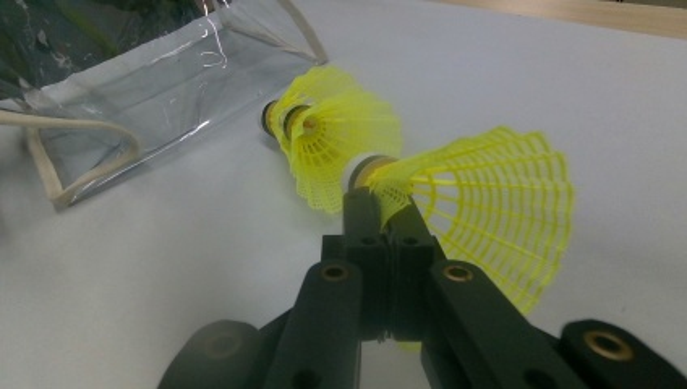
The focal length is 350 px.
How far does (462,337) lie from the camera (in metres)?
0.056

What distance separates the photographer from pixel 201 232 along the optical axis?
0.209 m

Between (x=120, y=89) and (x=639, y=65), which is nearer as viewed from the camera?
(x=639, y=65)

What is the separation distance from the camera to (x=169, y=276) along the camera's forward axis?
0.190 m

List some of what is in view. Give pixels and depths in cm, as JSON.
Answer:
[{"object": "shuttlecock", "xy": [486, 201], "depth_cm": 15.6}, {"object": "bag", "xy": [146, 89], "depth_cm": 36.3}]

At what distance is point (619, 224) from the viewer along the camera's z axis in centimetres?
16.1

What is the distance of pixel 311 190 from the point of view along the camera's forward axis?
0.193m

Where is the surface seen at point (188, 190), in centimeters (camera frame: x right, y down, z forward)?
(-10.4, -0.2, 23.8)

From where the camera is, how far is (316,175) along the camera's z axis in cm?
20.7

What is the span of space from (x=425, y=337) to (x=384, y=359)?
0.236 ft

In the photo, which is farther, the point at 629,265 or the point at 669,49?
the point at 669,49

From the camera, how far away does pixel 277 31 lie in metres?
0.389

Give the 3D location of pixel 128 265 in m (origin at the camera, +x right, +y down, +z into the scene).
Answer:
(-0.124, 0.041, 0.202)

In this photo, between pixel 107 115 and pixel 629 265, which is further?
pixel 107 115

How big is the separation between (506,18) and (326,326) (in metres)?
0.353

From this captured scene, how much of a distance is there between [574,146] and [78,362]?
0.280 metres

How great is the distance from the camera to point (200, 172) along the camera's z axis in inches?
9.83

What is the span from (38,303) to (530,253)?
0.839ft
